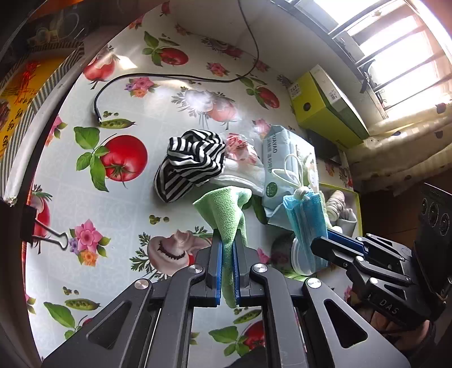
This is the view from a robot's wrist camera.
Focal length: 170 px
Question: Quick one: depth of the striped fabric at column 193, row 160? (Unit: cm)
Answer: approximately 19.4 centimetres

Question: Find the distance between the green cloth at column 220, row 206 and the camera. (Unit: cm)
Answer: approximately 10.9 centimetres

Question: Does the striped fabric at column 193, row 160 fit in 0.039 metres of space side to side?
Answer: no

